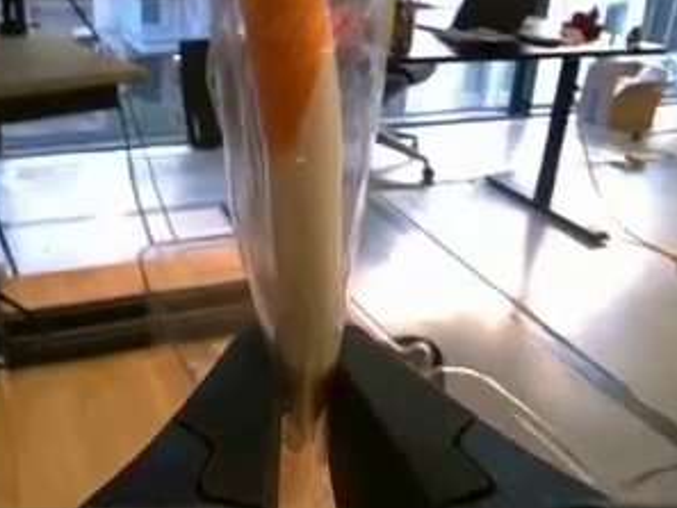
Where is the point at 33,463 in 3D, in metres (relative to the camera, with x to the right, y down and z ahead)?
(-0.233, 0.160, 0.542)

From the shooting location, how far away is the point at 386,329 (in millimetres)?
2499

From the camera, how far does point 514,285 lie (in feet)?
9.37

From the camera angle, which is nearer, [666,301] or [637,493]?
[637,493]

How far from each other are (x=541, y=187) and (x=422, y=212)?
0.56 metres

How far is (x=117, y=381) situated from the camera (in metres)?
0.65

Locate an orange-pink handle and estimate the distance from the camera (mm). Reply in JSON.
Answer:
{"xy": [279, 87], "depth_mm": 84}

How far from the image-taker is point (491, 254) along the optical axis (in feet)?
10.15

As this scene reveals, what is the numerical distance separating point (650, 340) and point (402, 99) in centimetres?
209.4

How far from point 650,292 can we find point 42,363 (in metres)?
2.62

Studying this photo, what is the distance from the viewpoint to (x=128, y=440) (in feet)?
1.90

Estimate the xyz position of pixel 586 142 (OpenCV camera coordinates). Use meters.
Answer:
(1.389, -0.641, 4.401)

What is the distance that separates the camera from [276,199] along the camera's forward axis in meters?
0.09

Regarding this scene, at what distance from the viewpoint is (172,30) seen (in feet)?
11.96

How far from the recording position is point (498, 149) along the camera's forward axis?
4224 millimetres

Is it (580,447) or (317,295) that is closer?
(317,295)

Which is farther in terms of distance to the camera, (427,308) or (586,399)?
(427,308)

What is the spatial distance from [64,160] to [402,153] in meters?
1.76
